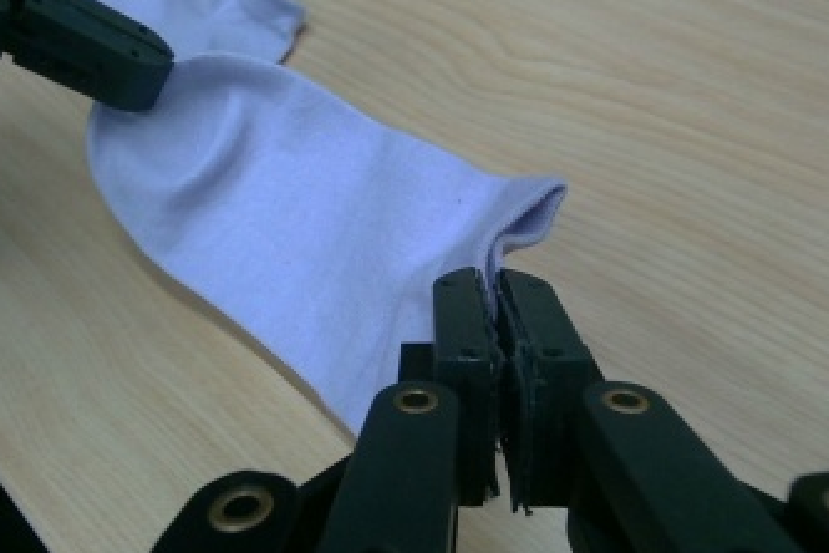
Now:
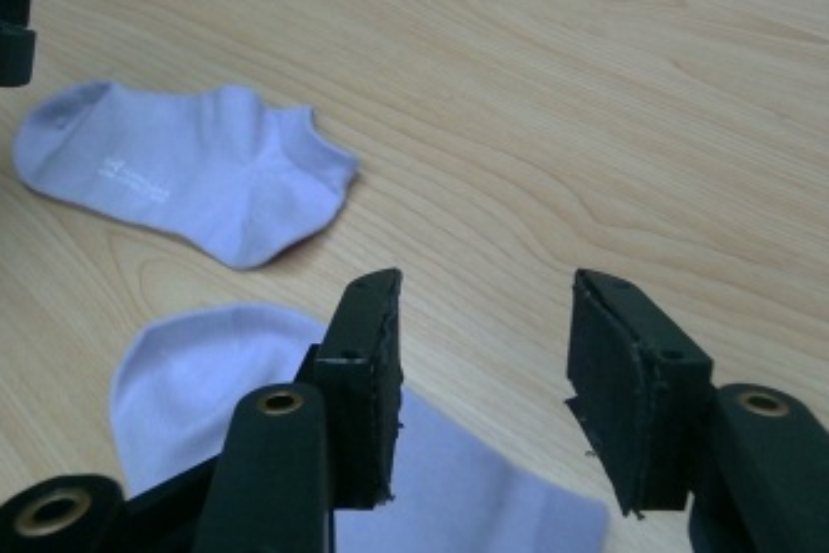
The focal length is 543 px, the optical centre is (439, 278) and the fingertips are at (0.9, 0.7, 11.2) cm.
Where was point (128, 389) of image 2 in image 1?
[105, 149]
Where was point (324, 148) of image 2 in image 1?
[275, 0]
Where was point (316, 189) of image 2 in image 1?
[267, 38]
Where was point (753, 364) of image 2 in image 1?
[625, 160]
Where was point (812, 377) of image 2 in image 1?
[672, 168]
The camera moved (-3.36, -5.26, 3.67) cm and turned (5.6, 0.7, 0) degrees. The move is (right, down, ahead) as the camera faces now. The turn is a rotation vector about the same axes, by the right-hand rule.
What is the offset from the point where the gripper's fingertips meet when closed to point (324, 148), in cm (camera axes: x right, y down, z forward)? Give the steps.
Same point in image 1: (275, 0)
Lens distortion: small
With the camera's turn undone = (275, 0) rotated by (-5.6, -0.7, 0) degrees = (275, 63)
Disparity in y = 63 − 148 = -85 px
Pixels from centre = 63 − 278 = -215 px
Depth = (focal length × move down − pixels from centre × move ahead) ÷ disparity = (543 × (-5.26) − (-215) × 3.67) ÷ (-85) = (-2856.18 − (-789.05)) ÷ (-85) = -2067.13 ÷ (-85) = 24.3 cm
Right of the camera = (x − centre x) × depth ÷ focal length = (324 − 439) × 24.3 ÷ 543 = -5.1 cm
Down from the camera = (y − centre y) × depth ÷ focal length = (148 − 278) × 24.3 ÷ 543 = -5.8 cm
Offset = (right, down, depth) − fingertips = (-5.1, -5.8, 24.3) − (0.9, 0.7, 11.2) = (-6.0, -6.5, 13.1) cm
Would closing now pinch that exact spot? no
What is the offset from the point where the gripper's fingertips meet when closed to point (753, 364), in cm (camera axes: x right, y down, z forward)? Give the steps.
Same point in image 1: (625, 160)
Lens distortion: small
With the camera's turn undone = (625, 160) rotated by (-5.6, -0.7, 0) degrees = (615, 215)
Disparity in y = 215 − 364 = -149 px
Pixels from centre = 215 − 278 = -63 px
Depth = (focal length × move down − pixels from centre × move ahead) ÷ disparity = (543 × (-5.26) − (-63) × 3.67) ÷ (-149) = (-2856.18 − (-231.21)) ÷ (-149) = -2624.97 ÷ (-149) = 17.6 cm
Right of the camera = (x − centre x) × depth ÷ focal length = (753 − 439) × 17.6 ÷ 543 = 10.2 cm
Down from the camera = (y − centre y) × depth ÷ focal length = (364 − 278) × 17.6 ÷ 543 = 2.8 cm
Offset = (right, down, depth) − fingertips = (10.2, 2.8, 17.6) − (0.9, 0.7, 11.2) = (9.3, 2.1, 6.4) cm
Would closing now pinch that exact spot? no
